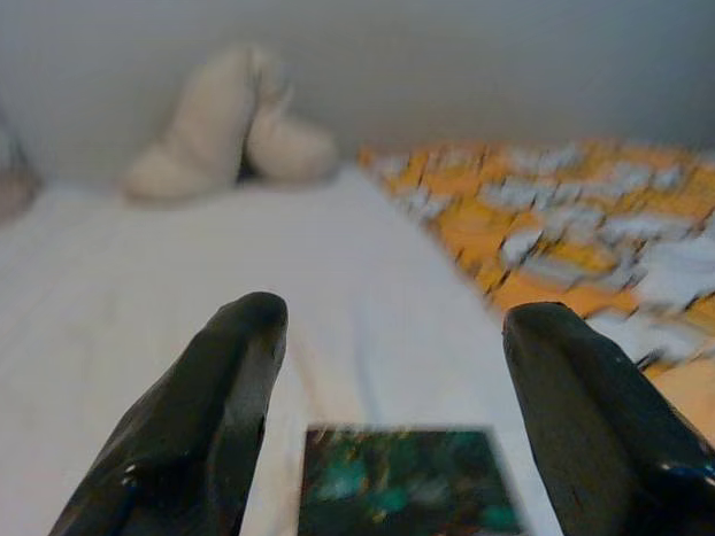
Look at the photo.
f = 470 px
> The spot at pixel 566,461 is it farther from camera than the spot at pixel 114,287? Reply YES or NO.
NO
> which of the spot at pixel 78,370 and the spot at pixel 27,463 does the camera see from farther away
the spot at pixel 78,370
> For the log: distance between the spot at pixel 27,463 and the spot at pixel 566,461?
0.432 m
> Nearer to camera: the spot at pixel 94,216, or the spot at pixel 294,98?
the spot at pixel 94,216
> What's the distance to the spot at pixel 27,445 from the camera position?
0.387 m
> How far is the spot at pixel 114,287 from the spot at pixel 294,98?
0.631 m
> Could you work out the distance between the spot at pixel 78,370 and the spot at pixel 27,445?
0.098 m
